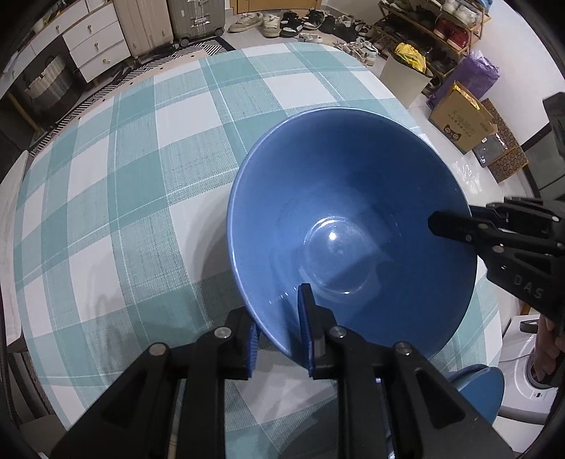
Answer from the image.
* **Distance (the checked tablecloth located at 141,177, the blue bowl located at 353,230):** 0.216 m
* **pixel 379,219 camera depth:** 0.175 m
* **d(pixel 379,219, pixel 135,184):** 0.241 m
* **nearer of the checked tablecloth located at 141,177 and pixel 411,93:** the checked tablecloth located at 141,177
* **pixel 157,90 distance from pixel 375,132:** 0.294 m
